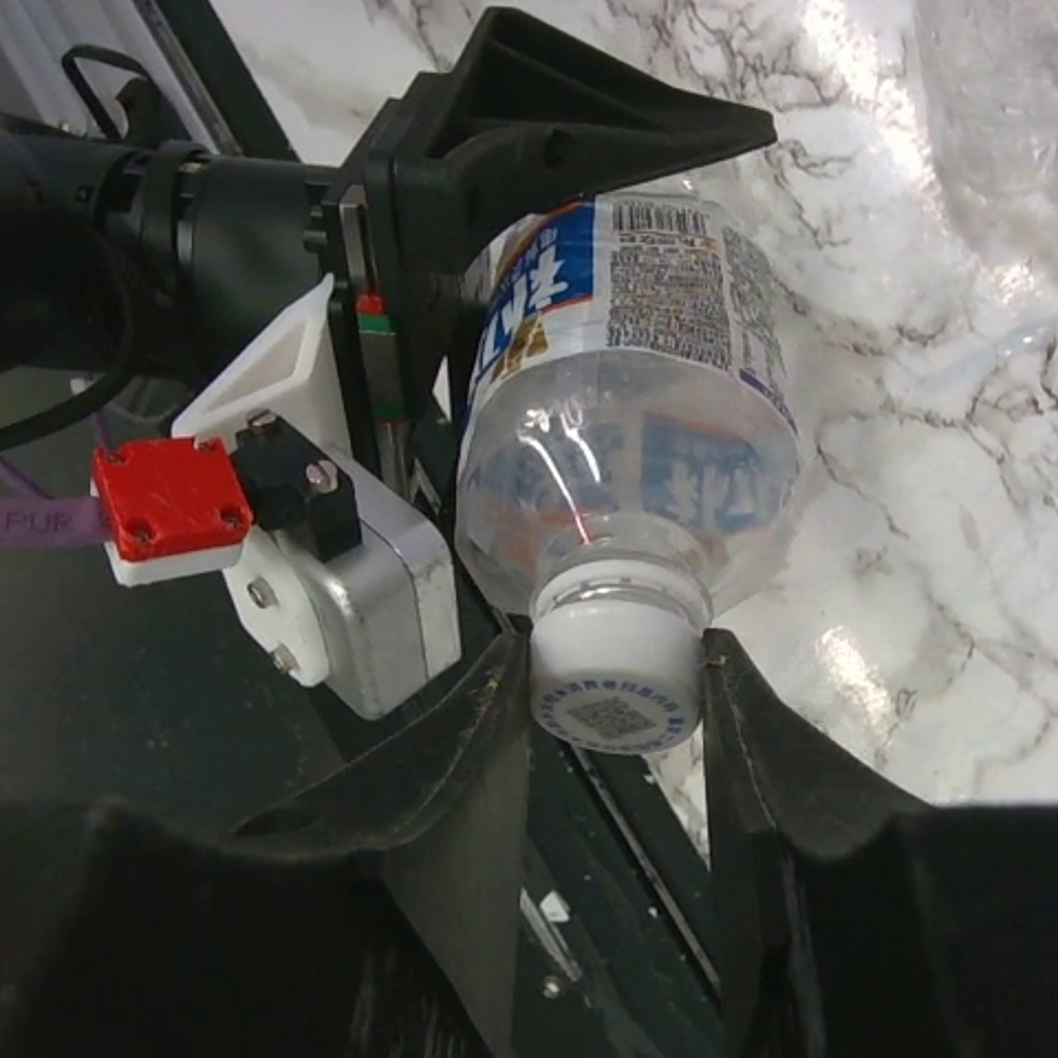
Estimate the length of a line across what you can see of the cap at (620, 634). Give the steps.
True span ~ 3.3 cm
Endpoints: (620, 560), (620, 752)
Span in pixels = 752 - 560 = 192 px
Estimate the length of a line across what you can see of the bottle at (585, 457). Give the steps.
True span ~ 6.6 cm
Endpoints: (462, 440), (792, 487)
Span in pixels = sqrt((792 - 462)**2 + (487 - 440)**2) = 333 px
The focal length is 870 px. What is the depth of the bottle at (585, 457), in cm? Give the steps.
Depth = focal length * true span / span in pixels = 870 * 6.6 / 333 = 17.2 cm
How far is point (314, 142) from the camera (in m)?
0.429
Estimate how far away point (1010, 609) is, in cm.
34.8
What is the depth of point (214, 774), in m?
0.513
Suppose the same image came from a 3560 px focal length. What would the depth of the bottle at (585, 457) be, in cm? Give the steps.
Depth = focal length * true span / span in pixels = 3560 * 6.6 / 333 = 70.6 cm
